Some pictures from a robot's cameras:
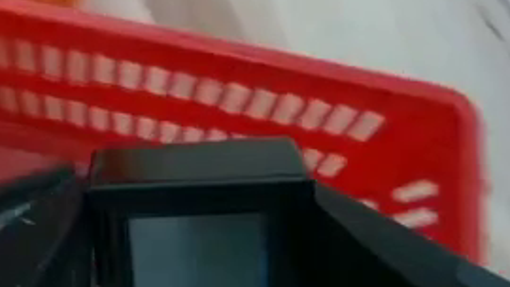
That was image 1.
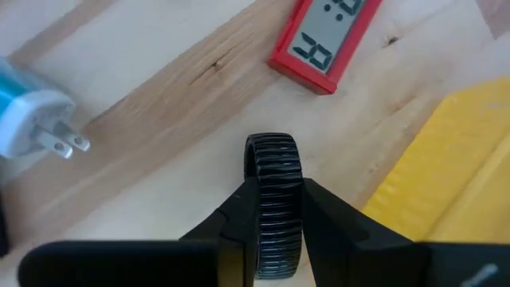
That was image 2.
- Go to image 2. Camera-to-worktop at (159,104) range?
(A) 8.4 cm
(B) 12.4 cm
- B
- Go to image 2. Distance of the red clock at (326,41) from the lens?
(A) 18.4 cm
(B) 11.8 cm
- B
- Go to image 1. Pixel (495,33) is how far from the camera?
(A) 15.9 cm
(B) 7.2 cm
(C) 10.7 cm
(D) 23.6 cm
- D
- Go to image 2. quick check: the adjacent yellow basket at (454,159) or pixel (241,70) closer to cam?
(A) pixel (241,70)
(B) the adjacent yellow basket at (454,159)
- B
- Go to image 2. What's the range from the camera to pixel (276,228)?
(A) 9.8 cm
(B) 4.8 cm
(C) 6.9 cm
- A
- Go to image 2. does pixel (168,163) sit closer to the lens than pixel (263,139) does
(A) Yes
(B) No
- B
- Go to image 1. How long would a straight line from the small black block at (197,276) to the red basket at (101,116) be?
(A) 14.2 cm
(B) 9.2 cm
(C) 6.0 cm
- B
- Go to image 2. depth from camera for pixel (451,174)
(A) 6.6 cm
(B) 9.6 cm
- B
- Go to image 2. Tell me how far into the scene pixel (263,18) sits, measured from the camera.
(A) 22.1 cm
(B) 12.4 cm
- B
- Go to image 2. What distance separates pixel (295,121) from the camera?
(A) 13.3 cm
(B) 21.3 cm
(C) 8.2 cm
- A
